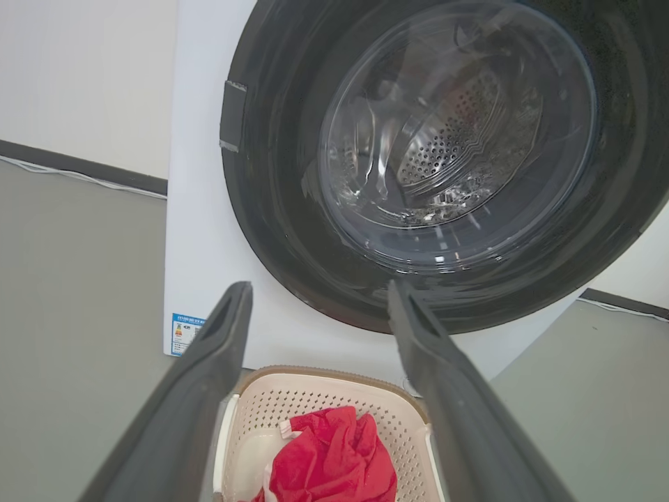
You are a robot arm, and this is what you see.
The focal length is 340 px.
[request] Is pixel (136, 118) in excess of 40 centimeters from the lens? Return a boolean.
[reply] true
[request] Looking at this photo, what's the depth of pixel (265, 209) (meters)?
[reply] 0.400 meters
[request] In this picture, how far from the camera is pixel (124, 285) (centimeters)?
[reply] 74.7 centimeters
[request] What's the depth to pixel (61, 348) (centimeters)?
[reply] 60.0 centimeters
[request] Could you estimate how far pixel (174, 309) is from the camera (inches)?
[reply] 21.1 inches
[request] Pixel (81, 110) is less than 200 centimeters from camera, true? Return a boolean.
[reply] true
